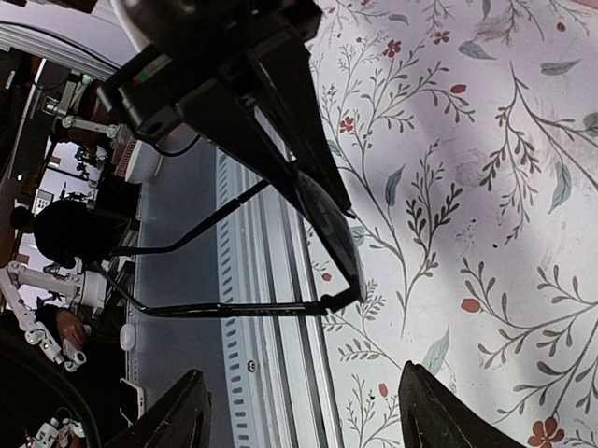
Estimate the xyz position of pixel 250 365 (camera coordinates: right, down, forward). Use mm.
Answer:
(-41, 118, 244)

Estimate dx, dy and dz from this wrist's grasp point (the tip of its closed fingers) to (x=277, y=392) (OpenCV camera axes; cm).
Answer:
(-1.9, 8.0, 13.0)

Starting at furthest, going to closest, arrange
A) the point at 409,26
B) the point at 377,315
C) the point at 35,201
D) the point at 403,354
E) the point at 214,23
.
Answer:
the point at 35,201 > the point at 409,26 > the point at 377,315 > the point at 403,354 > the point at 214,23

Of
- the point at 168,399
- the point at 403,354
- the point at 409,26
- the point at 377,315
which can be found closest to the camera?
the point at 168,399

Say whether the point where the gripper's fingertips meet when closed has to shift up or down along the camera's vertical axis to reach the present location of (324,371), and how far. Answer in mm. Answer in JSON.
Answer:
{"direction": "down", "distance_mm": 48}

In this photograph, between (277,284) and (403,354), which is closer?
(403,354)

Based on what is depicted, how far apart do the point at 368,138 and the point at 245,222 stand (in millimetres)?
153

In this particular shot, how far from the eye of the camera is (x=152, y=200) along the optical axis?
65.2 cm

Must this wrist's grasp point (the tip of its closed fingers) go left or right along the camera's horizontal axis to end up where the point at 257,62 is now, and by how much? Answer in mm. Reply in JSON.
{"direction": "left", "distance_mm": 17}

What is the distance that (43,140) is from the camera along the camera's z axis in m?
0.733

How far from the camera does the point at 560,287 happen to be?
0.110 m

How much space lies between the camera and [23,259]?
2351 mm

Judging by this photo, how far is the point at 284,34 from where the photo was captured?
0.344ft

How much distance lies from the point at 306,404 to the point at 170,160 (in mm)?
565

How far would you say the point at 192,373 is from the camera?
87 mm

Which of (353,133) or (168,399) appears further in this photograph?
(353,133)

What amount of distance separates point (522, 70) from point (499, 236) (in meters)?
0.102

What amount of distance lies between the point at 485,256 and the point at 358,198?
9.9 centimetres

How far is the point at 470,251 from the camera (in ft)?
0.491

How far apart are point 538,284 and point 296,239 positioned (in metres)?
0.179

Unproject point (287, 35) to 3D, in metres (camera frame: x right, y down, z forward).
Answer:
(-0.005, -0.070, 0.105)

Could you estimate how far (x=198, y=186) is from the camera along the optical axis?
0.446 metres

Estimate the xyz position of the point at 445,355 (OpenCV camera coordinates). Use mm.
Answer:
(75, 69, 143)

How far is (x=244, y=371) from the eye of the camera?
0.846 feet

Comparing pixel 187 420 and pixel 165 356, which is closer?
pixel 187 420

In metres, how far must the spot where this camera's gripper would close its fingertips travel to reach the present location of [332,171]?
0.083

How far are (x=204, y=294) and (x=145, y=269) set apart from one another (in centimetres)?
29.6
